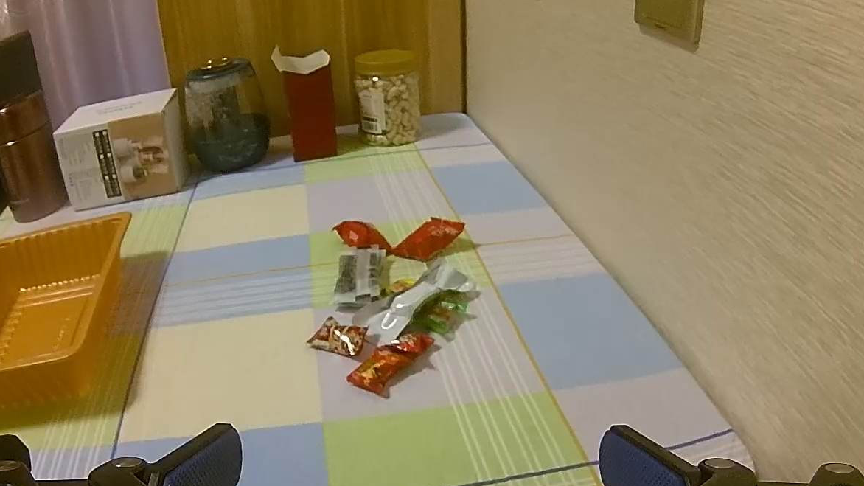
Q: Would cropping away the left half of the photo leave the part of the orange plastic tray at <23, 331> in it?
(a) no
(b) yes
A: (a)
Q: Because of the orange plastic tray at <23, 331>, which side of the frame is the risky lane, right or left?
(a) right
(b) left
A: (b)
